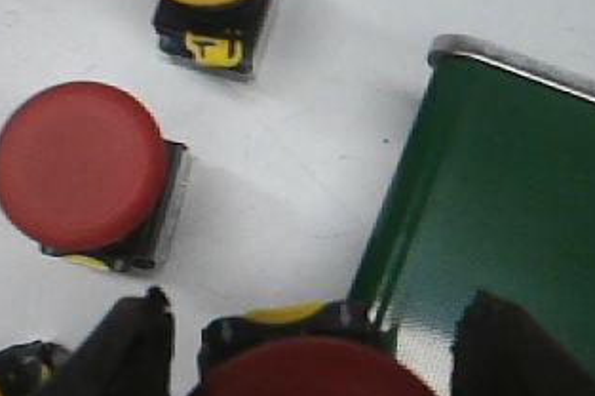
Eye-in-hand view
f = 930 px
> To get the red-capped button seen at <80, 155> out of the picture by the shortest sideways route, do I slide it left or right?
left
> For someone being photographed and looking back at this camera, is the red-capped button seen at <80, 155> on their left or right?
right
